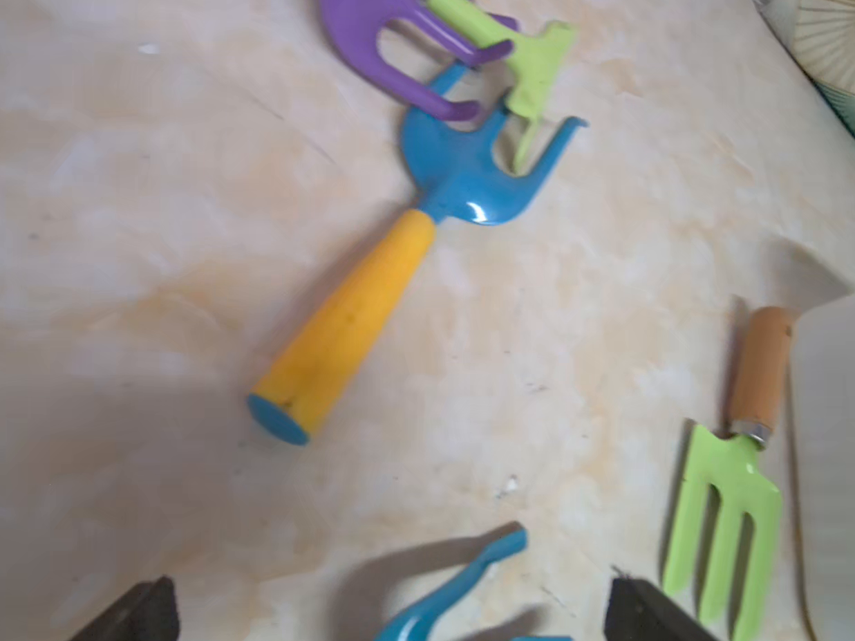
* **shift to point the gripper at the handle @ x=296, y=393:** 3.0 centimetres to the left; 0.6 centimetres up
